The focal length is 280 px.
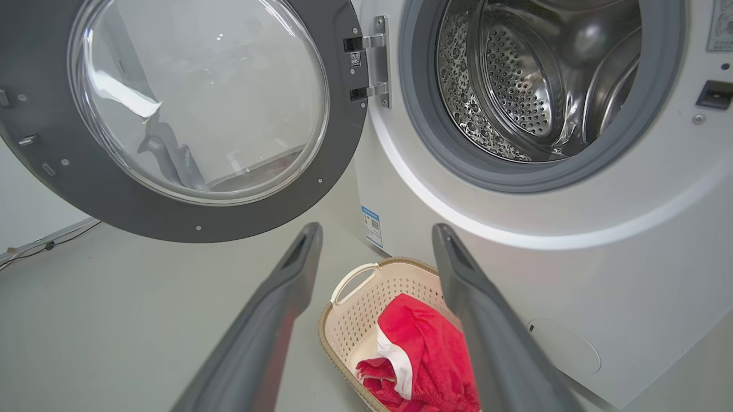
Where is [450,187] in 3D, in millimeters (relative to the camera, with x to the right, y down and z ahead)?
(142, -27, 465)

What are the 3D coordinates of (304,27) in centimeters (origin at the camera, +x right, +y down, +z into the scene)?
(-7.1, -21.3, 33.3)

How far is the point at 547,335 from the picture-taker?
421 millimetres

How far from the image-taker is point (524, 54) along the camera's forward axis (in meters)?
0.606

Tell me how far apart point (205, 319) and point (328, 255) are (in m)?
0.313

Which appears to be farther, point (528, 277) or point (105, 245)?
point (105, 245)

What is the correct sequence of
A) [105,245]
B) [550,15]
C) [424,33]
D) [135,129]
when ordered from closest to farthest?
[135,129] < [424,33] < [550,15] < [105,245]

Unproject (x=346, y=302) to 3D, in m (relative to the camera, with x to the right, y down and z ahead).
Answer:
(-0.030, 0.163, 0.468)

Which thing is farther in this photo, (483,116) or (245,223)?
(483,116)

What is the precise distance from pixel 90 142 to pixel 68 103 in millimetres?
44

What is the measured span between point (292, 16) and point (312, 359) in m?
0.550

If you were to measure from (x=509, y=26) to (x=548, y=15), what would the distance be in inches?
3.20

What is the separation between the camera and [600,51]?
19.38 inches

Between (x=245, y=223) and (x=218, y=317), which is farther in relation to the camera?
(x=218, y=317)

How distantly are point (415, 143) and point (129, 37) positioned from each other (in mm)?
391

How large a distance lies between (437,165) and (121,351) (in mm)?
735

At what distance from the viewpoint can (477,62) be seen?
0.675 metres

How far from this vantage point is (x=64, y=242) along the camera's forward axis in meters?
0.909

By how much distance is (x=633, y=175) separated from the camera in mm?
272

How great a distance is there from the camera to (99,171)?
12.52 inches

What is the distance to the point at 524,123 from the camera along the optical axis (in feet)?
2.193

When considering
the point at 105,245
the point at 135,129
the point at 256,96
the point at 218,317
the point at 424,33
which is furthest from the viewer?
the point at 105,245

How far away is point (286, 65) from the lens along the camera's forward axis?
355 mm
